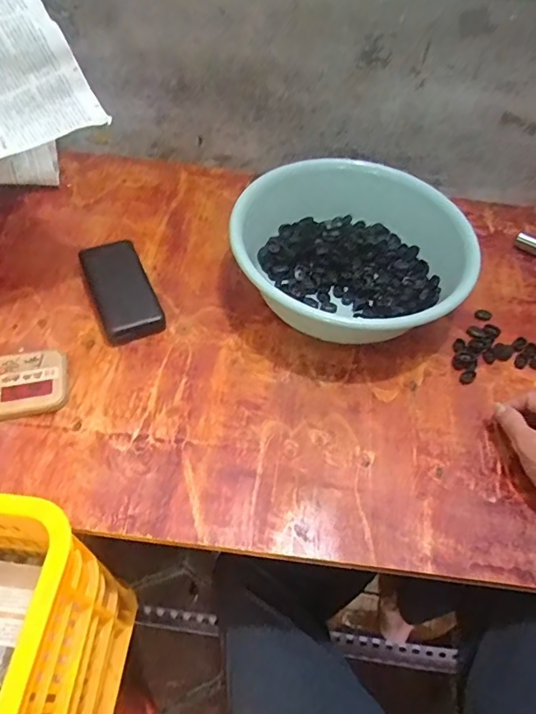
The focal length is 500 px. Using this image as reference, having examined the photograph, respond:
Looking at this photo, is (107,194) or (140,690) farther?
(140,690)

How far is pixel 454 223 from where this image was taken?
2.042 ft

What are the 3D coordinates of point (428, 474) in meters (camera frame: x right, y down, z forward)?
(0.172, 0.126, 0.534)

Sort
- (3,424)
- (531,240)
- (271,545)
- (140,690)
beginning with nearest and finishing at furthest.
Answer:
(271,545) < (3,424) < (531,240) < (140,690)

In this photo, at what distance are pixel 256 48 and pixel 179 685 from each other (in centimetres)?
109.5

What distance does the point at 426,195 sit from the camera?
2.185 ft

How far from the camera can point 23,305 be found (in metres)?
0.632

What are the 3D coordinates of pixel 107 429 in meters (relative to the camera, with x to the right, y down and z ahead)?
(-0.174, 0.078, 0.541)

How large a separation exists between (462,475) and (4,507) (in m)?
0.445

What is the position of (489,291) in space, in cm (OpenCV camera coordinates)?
(31.1, -9.2, 70.1)

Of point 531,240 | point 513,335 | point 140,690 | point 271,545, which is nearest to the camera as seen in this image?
point 271,545

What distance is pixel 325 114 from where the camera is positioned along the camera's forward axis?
765 millimetres

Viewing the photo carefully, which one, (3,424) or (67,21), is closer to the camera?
(3,424)

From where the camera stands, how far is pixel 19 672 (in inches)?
14.71

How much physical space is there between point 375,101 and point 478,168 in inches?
8.50

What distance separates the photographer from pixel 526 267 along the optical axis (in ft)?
2.521

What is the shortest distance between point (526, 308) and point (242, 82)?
0.511 m

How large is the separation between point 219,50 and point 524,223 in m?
0.530

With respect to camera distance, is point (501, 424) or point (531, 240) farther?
point (531, 240)

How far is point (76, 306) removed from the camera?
639 mm

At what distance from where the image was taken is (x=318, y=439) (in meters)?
0.552

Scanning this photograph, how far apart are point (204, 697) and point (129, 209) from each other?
90.4cm

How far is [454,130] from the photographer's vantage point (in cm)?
73.5
